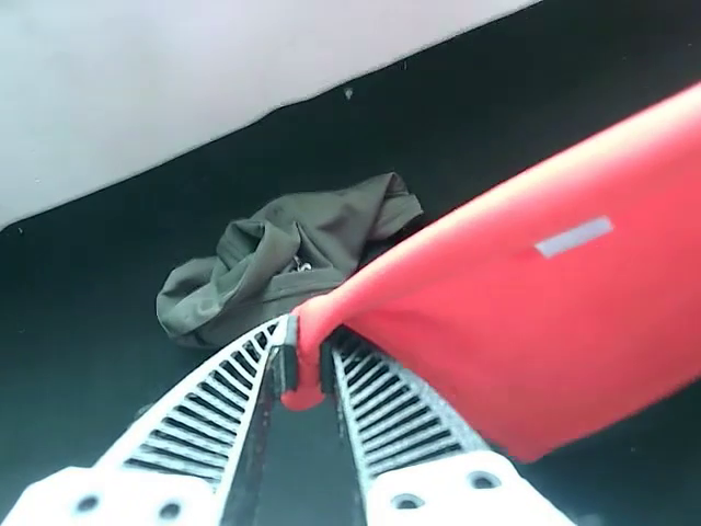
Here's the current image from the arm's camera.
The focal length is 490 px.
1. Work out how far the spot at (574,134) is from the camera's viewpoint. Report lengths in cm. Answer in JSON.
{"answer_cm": 49.1}
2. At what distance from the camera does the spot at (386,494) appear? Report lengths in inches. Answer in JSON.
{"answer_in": 2.9}
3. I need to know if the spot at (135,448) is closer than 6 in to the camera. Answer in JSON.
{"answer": true}
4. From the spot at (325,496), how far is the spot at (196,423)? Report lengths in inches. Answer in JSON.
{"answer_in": 13.8}
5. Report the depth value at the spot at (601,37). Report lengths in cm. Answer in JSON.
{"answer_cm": 54.0}
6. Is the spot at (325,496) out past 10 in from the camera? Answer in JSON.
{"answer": true}
